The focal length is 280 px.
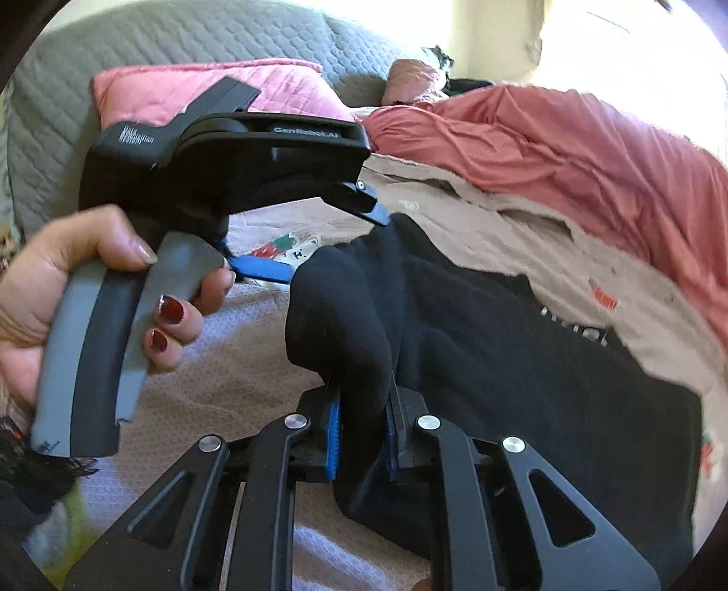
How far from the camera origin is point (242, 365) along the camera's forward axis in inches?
6.73

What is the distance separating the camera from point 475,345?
6.64 inches

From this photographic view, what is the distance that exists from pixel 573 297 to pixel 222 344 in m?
0.357

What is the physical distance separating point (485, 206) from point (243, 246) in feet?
1.285

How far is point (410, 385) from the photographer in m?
0.144

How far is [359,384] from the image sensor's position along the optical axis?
90 millimetres

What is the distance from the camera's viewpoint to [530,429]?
128 mm

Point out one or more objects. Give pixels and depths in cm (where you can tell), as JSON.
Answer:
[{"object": "quilted pink pillow", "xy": [190, 91], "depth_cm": 39.1}, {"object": "grey quilted headboard", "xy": [68, 91]}]

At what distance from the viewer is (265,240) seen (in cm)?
29.9

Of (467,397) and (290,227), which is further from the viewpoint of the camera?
(290,227)

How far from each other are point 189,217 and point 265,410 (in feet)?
0.370

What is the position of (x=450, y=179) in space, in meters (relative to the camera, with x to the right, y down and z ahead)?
(0.156, -0.210, 0.442)

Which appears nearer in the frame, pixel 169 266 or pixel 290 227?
pixel 169 266

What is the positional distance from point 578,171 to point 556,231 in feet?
0.488

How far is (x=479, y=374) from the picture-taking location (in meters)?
0.152

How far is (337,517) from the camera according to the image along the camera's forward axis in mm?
103

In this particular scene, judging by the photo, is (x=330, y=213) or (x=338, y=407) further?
(x=330, y=213)

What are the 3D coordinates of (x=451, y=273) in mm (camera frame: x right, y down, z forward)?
(74, -22, 222)
